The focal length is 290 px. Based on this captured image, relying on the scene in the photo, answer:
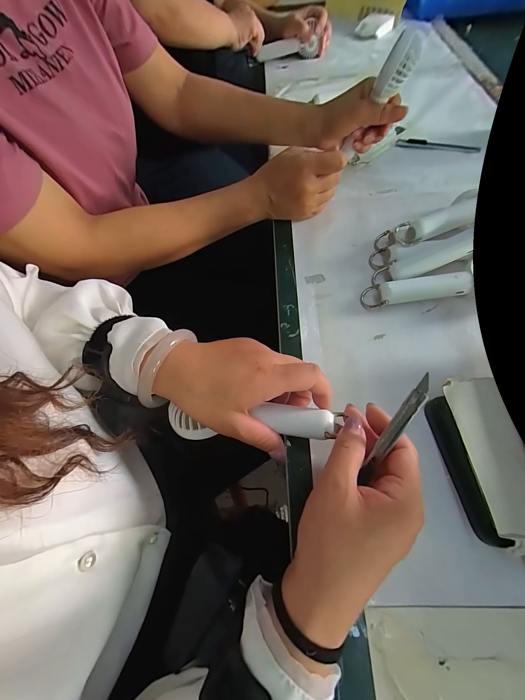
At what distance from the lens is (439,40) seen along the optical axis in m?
0.641

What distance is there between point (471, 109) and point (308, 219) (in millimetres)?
402

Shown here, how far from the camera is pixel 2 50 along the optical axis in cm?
25.5

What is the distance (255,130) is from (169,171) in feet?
1.458

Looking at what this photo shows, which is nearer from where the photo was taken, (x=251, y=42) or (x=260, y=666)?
(x=260, y=666)

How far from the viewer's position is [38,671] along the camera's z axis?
14.2cm

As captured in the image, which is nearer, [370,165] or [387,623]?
[387,623]

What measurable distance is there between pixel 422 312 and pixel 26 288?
40.0 cm

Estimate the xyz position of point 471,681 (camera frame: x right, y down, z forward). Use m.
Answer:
(0.136, 0.216, 0.187)

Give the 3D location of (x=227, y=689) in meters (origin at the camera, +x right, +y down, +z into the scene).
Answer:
(-0.019, 0.182, 0.154)

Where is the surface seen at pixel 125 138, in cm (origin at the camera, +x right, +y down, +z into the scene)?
(-18.3, -28.3, 38.5)

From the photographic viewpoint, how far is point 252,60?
0.625 metres

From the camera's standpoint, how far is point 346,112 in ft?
1.281

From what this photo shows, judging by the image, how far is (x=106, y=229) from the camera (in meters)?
0.321

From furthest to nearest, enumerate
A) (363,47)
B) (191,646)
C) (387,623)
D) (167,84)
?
(363,47) → (167,84) → (387,623) → (191,646)

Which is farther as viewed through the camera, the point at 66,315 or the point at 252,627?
the point at 66,315

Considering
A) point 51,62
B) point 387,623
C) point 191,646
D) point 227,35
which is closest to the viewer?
point 191,646

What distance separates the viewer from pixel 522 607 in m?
0.205

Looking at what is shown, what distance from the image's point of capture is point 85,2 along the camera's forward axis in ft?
1.069

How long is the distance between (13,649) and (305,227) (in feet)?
1.461

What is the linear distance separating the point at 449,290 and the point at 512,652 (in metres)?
0.294

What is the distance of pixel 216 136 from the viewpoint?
0.474 meters

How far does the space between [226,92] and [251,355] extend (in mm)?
423
